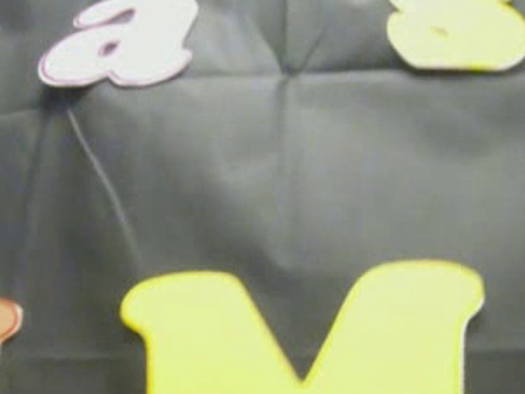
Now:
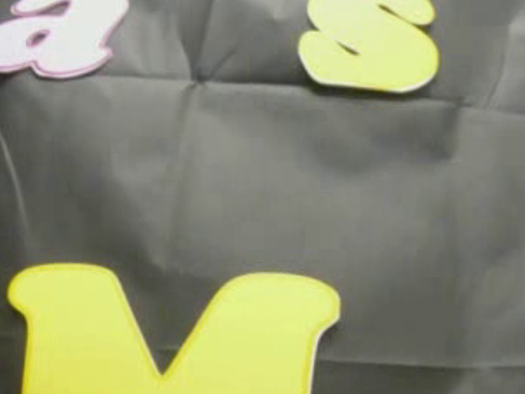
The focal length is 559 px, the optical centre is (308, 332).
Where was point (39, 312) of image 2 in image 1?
[157, 328]
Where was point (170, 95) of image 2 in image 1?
[262, 91]
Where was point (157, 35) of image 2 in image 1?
[236, 33]
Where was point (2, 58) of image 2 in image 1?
[75, 72]
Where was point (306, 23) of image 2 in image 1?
[388, 7]
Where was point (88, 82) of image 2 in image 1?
[173, 87]
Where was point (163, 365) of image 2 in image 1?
[301, 370]
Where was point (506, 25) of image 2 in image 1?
out of view
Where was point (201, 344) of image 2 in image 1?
[340, 344]
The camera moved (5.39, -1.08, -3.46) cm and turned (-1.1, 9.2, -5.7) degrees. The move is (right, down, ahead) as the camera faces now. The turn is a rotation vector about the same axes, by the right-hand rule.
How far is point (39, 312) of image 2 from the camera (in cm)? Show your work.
In image 1: (157, 328)
Lens distortion: too large to triangulate
Depth ≈ 55.6 cm
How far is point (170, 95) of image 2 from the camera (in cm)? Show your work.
In image 1: (262, 91)
Lens distortion: too large to triangulate
Depth ≈ 61.9 cm
